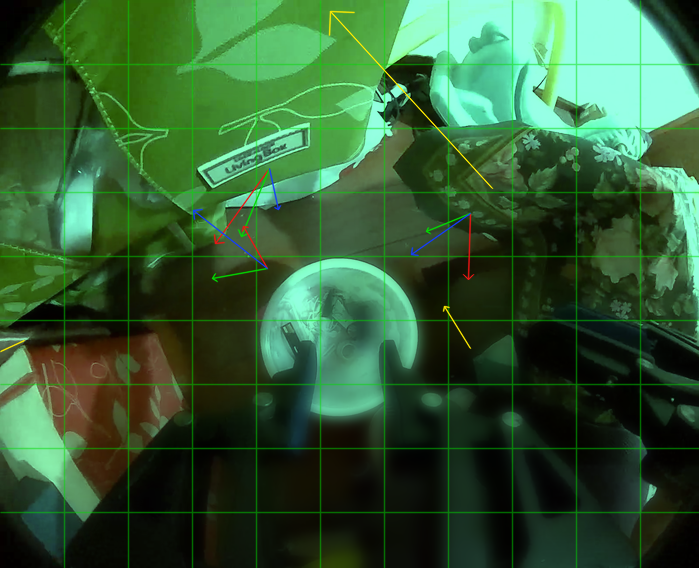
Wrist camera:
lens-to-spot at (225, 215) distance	17.3 inches.
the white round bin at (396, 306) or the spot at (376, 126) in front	The white round bin at (396, 306).
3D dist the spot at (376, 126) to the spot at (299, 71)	14.3 inches.
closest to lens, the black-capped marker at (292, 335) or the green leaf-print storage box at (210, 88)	The green leaf-print storage box.
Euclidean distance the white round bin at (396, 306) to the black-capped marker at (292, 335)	8.0 inches.
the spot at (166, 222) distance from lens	5.7 inches.
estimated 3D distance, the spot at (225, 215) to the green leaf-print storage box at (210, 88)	16.4 inches.
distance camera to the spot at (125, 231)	5.3 inches.
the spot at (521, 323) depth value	10.0 inches.
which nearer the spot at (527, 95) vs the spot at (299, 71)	The spot at (299, 71).
